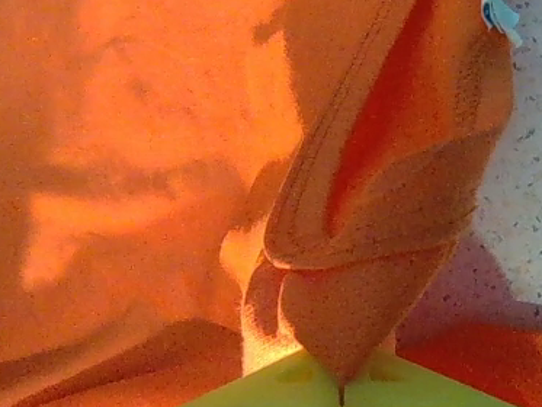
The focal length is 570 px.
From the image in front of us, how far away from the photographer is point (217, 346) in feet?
0.94

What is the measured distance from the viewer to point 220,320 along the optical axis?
0.942 ft

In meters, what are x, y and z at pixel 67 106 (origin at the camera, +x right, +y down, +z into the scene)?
(-0.112, -0.054, 0.326)

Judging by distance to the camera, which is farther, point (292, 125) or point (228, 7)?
point (228, 7)

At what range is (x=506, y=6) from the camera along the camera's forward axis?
199 millimetres

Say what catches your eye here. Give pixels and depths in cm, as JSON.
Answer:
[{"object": "small white tag", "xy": [496, 6], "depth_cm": 18.7}]

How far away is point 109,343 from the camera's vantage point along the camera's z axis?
1.034 ft

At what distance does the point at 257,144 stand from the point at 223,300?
7.8cm

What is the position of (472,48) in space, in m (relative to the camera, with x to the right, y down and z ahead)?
(0.067, -0.051, 0.180)

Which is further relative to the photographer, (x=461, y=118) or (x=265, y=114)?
(x=265, y=114)

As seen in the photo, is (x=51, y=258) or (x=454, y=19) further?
(x=51, y=258)

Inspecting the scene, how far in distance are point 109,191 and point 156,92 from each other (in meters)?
0.06

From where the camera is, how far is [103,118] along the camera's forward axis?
315mm

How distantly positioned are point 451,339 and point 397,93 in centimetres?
11.0

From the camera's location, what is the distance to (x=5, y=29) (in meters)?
0.35

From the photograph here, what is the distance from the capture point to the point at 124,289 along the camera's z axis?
1.031 ft

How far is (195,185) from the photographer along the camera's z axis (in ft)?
0.96

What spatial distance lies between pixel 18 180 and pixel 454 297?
0.838 ft
